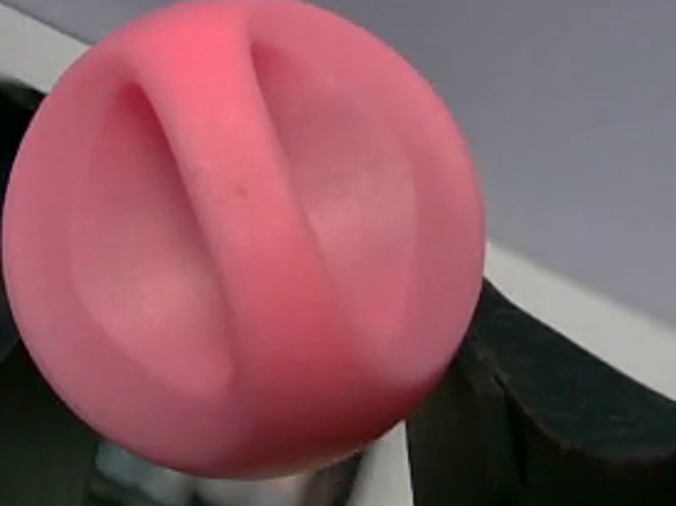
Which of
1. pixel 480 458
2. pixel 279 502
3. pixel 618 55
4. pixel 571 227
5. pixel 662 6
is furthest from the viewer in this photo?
pixel 571 227

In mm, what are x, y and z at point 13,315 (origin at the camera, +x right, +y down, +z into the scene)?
(-33, 6, 98)

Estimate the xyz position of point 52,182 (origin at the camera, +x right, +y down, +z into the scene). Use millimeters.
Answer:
(-28, -7, 95)

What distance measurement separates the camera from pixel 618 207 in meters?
0.506

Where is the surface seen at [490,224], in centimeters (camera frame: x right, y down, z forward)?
(8.6, -1.7, 55.6)

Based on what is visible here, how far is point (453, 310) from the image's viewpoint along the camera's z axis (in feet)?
0.311

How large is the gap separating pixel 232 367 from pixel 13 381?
0.023 metres

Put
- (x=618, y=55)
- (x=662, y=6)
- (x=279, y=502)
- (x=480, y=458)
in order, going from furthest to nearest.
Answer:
1. (x=279, y=502)
2. (x=618, y=55)
3. (x=662, y=6)
4. (x=480, y=458)

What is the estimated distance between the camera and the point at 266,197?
0.084 meters

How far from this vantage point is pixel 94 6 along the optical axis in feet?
1.711

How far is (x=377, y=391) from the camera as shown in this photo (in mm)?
90

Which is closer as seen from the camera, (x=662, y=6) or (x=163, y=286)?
(x=163, y=286)

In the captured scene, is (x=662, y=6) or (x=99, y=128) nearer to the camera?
(x=99, y=128)

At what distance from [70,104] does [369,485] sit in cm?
41.1

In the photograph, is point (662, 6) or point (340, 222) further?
point (662, 6)

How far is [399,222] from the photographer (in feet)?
0.300

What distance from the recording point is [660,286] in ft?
1.794

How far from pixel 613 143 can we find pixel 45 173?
410mm

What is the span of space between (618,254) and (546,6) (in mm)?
175

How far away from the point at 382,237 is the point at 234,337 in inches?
0.65

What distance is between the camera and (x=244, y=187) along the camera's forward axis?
0.276ft

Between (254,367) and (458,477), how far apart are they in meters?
0.024

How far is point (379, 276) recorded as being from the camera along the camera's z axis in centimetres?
8.9
